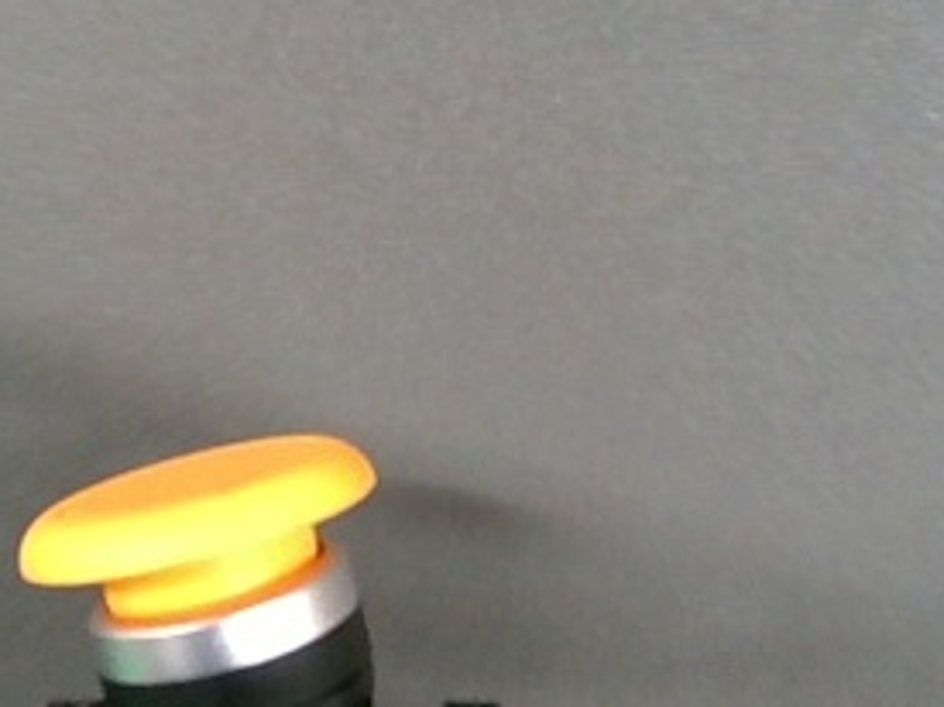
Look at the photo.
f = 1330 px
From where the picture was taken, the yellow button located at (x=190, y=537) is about 0.138 m away.
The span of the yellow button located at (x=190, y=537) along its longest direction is 0.039 m.
